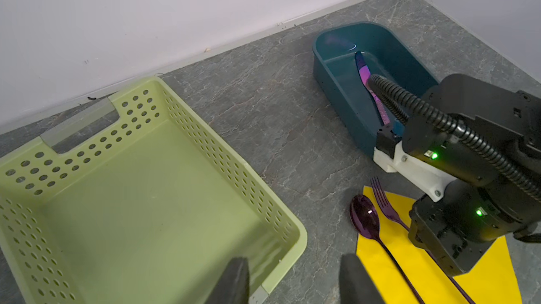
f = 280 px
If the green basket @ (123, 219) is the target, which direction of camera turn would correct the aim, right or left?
left
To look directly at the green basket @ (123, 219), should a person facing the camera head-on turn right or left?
right
